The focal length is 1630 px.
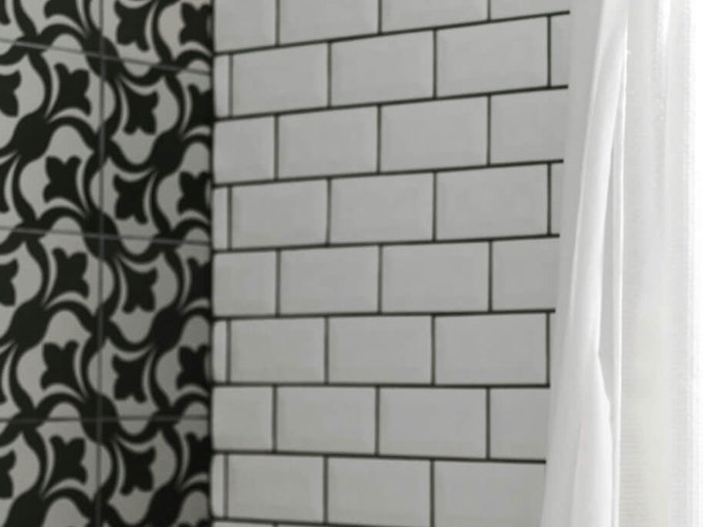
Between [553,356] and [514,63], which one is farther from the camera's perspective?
[514,63]

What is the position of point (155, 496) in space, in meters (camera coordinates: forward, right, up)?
(2.18, -0.25, -0.30)

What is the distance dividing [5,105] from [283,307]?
1.43ft

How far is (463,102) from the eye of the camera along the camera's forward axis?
1.98 m

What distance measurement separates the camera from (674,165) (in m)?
1.42

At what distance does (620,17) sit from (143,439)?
1.00 meters

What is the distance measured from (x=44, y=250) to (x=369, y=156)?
1.37ft

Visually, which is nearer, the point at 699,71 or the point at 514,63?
the point at 699,71

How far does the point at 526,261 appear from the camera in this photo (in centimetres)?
192

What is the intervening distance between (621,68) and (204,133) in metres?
0.94

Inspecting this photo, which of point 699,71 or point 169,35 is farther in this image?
point 169,35

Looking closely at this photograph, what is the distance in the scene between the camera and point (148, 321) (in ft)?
7.15

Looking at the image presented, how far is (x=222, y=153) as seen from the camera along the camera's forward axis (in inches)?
88.3

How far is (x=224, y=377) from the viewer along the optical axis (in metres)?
2.22

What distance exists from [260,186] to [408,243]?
0.27 meters

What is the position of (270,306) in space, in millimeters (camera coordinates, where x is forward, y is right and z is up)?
(2175, -106, -56)

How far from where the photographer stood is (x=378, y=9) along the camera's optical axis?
81.6 inches

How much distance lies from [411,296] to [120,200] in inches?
16.2

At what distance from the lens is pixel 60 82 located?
208 cm

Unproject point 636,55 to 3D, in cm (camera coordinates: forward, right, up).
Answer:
(144, 25, 19)

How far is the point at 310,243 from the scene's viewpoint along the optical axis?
7.00 feet
